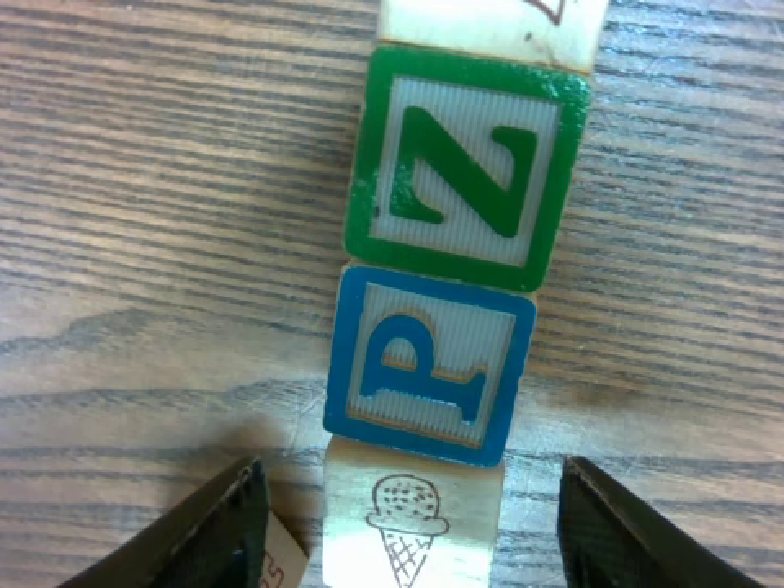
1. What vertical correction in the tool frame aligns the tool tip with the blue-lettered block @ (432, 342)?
3.0 centimetres up.
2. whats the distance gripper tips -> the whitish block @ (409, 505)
0.4 centimetres.
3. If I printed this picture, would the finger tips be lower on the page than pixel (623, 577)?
No.
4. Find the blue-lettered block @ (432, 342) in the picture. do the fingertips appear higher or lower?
Lower.
